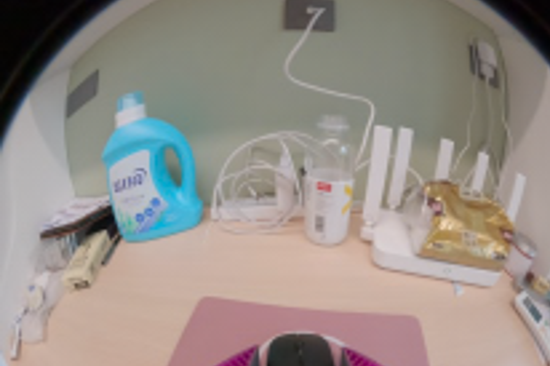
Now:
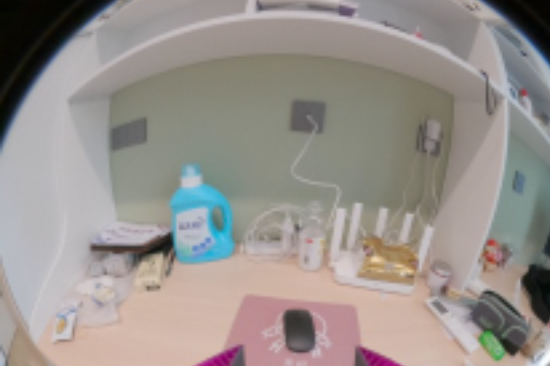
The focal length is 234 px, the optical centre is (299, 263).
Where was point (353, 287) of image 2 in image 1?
[409, 275]
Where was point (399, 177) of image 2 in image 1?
[456, 104]
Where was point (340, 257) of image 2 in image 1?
[380, 220]
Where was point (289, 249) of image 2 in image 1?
[290, 209]
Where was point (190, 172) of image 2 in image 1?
[129, 103]
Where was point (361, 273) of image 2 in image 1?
[426, 250]
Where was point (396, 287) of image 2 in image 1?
[478, 275]
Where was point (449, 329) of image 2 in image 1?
[544, 347]
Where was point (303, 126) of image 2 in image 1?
[302, 24]
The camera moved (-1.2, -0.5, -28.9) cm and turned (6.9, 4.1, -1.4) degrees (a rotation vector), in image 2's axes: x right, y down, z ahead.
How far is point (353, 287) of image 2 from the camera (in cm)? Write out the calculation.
In image 1: (409, 275)
Lens distortion: too large to triangulate
Estimated depth ~ 60.1 cm
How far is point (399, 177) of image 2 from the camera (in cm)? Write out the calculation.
In image 1: (456, 104)
Lens distortion: too large to triangulate
Estimated depth ~ 63.9 cm
